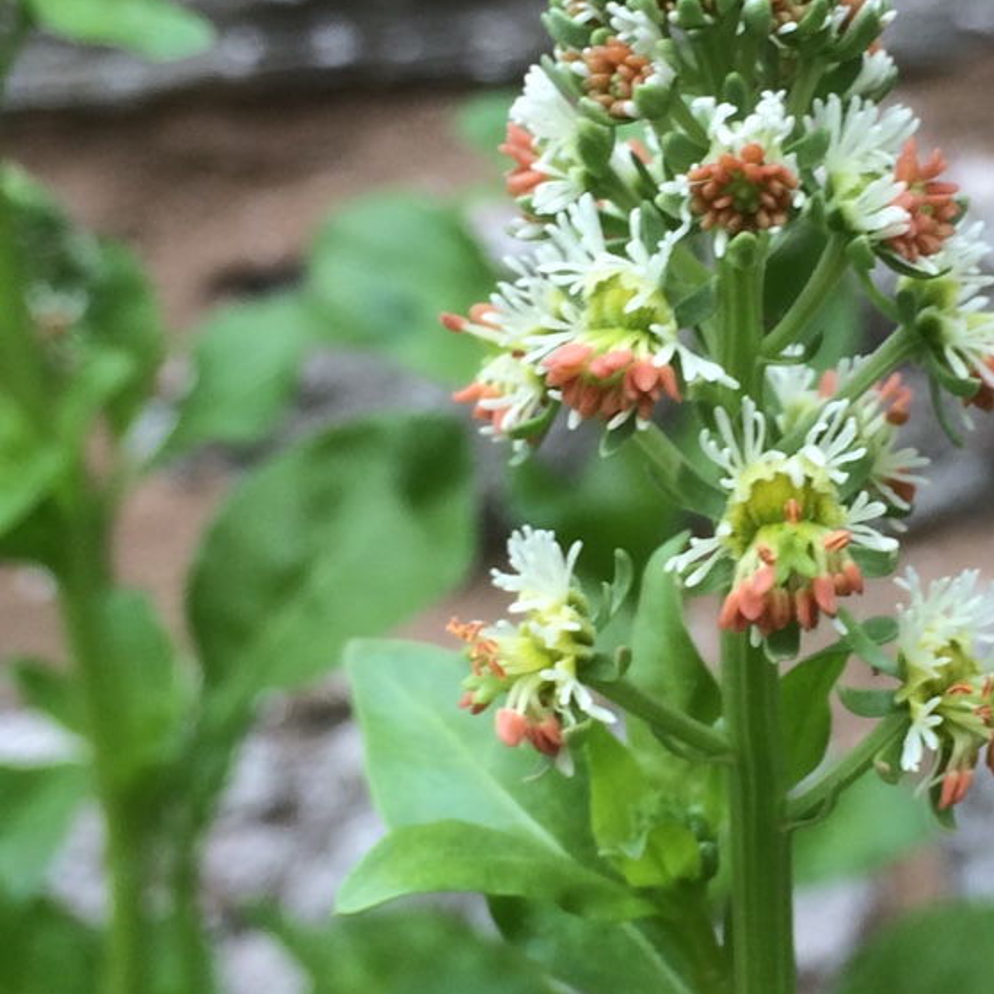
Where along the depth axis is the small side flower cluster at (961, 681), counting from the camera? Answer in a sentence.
Its depth is about 3.9 inches.
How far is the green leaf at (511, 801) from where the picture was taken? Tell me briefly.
4.5 inches or so.
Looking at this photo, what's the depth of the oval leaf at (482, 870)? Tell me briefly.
Looks like 3.9 inches.
